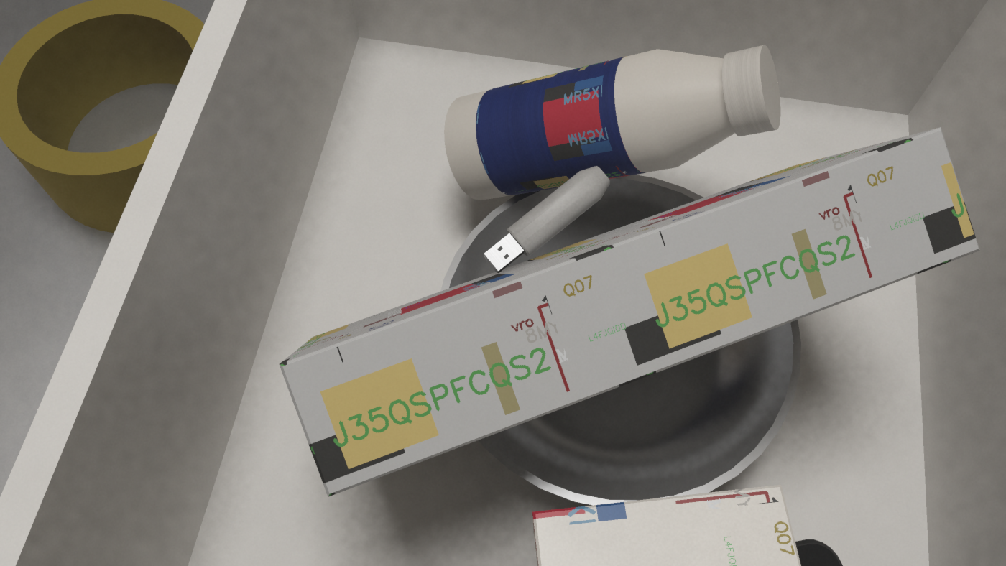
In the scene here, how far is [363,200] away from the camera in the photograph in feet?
1.310

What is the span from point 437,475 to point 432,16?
0.726ft

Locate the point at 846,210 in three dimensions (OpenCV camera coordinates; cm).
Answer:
(9.7, -2.0, 24.3)

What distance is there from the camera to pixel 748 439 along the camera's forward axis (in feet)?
1.061

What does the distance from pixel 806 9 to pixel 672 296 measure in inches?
8.08

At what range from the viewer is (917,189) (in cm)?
24.5

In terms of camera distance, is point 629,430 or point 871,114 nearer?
point 629,430

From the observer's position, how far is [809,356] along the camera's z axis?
36.7 centimetres

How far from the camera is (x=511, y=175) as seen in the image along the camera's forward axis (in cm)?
34.0

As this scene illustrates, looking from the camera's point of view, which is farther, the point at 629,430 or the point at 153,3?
the point at 153,3

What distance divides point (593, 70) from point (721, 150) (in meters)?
0.118

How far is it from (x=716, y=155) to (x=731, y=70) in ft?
0.388

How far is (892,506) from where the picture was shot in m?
0.339

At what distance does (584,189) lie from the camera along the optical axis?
30.2 cm

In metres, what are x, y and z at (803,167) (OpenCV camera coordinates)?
(0.102, -0.039, 0.292)

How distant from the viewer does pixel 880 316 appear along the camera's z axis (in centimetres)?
37.6

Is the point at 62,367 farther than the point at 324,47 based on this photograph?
No

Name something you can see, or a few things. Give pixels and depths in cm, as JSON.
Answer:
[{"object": "bottle", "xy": [608, 119], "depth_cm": 31.2}]
